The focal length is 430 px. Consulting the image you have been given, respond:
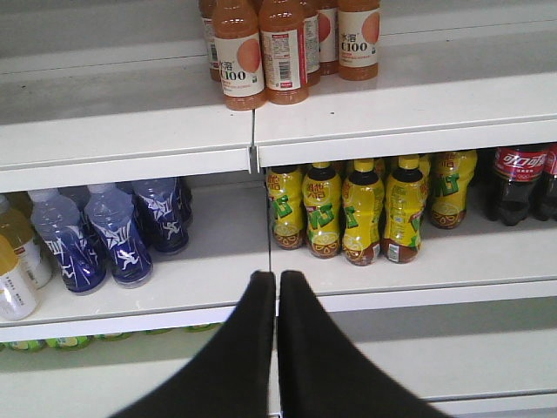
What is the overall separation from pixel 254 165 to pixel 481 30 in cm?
54.9

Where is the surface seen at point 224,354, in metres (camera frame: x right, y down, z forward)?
(-0.009, 0.028, 0.076)

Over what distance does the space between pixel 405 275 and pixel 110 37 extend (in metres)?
0.681

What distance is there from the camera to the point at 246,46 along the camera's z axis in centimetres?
58.7

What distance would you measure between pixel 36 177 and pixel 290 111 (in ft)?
1.134

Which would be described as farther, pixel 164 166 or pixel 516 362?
pixel 516 362

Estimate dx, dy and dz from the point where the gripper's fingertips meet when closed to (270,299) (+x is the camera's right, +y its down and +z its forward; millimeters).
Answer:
(-2, -6, -22)

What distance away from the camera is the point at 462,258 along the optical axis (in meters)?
0.760

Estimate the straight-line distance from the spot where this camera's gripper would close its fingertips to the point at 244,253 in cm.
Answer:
71.2

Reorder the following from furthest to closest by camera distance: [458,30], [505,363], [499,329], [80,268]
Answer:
[499,329]
[505,363]
[458,30]
[80,268]

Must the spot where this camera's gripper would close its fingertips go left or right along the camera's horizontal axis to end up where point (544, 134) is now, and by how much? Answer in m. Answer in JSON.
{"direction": "right", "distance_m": 0.333}

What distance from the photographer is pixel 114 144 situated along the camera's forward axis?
0.582m

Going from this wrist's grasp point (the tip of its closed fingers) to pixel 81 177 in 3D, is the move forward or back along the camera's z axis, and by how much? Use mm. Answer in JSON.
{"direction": "forward", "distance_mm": 436}

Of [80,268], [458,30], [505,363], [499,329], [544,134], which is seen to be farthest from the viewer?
[499,329]

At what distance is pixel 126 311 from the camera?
2.397 feet

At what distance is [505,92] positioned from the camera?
1.982 ft

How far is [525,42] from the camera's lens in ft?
2.511

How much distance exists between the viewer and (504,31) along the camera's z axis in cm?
80.7

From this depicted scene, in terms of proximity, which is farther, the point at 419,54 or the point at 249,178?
the point at 249,178

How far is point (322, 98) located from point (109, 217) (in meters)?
0.384

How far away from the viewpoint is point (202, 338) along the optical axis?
983 mm

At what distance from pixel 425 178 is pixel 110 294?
57.0 cm

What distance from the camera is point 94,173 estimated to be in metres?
0.555

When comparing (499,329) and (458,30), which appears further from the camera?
(499,329)

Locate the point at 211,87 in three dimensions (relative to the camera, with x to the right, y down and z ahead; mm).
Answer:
(-112, -182, 728)

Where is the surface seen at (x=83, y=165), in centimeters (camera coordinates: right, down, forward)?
(-24.6, -3.7, 54.8)

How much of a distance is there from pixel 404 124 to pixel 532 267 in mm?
384
